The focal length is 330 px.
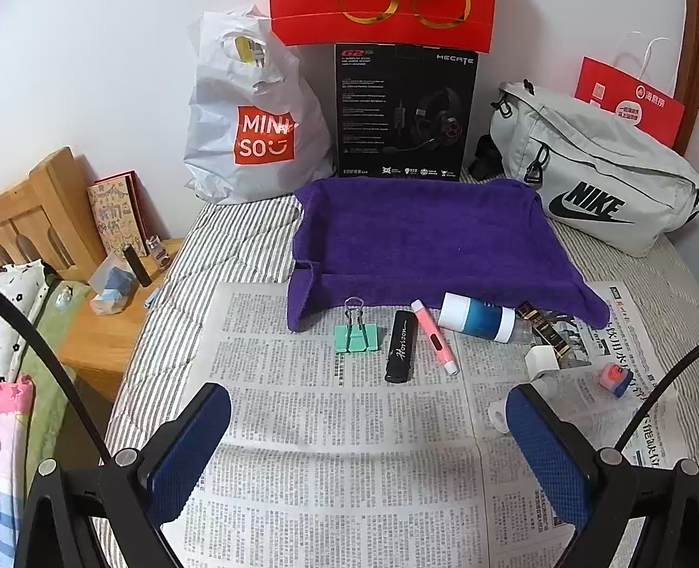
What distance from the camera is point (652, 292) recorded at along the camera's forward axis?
0.347 metres

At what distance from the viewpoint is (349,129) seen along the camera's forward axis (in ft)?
1.571

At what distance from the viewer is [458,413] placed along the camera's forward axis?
0.266m

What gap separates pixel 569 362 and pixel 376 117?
0.429 m

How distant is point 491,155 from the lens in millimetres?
541

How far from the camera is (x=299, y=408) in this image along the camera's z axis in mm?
279

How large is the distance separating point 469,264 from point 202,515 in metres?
0.396

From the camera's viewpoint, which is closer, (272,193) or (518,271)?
(518,271)

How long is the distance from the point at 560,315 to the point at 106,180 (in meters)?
0.932

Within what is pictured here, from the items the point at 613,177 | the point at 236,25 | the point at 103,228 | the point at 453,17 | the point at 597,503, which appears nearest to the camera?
the point at 597,503

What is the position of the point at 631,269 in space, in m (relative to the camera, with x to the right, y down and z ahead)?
(0.445, -0.026, 0.381)

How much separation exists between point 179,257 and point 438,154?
1.424ft

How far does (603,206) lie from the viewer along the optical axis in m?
0.381

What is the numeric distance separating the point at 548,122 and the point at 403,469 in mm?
486

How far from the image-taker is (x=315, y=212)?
429 mm

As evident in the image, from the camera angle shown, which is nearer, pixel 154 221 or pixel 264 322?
pixel 264 322

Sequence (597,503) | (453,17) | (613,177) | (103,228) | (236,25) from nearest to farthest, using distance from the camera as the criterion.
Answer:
(597,503) < (236,25) < (453,17) < (613,177) < (103,228)

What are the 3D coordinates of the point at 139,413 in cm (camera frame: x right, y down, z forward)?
(-21.8, 13.0, 27.0)

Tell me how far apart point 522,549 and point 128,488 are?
0.909 feet

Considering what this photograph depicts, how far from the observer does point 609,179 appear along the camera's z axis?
0.363 meters

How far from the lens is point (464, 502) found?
20.8 centimetres

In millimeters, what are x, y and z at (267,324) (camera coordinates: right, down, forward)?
(-88, 43, 344)
